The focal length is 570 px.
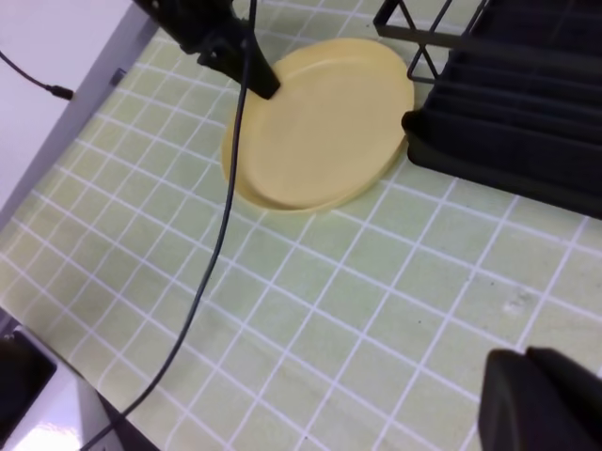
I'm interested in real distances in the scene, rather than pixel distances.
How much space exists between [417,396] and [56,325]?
36.4cm

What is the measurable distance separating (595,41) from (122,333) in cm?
45.8

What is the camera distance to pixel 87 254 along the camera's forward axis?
0.592 metres

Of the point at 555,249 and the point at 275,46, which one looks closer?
the point at 555,249

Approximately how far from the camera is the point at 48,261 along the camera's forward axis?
0.613m

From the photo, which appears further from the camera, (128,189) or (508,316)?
(128,189)

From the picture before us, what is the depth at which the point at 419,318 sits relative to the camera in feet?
1.339

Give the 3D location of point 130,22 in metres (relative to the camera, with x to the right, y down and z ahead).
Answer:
(-0.198, -0.272, 0.711)

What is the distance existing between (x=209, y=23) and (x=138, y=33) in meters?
0.295

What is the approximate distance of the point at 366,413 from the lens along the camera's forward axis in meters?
0.398

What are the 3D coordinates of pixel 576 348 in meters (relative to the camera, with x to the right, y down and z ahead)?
(0.177, 0.066, 0.357)

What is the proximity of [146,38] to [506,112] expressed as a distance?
459mm

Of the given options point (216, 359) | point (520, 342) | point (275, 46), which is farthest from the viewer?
point (275, 46)

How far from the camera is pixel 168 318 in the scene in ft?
1.674

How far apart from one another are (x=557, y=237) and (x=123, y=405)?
0.368 meters

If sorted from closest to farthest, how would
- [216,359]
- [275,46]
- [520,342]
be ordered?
1. [520,342]
2. [216,359]
3. [275,46]

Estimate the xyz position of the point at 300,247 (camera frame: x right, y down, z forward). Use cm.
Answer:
(0.8, 0.4, 47.7)

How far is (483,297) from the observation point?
0.394 metres

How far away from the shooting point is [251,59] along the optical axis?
0.499 metres

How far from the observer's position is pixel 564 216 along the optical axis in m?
0.394

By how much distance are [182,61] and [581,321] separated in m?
0.495

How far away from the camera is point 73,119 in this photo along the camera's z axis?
0.693 m

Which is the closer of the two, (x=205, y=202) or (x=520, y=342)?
(x=520, y=342)
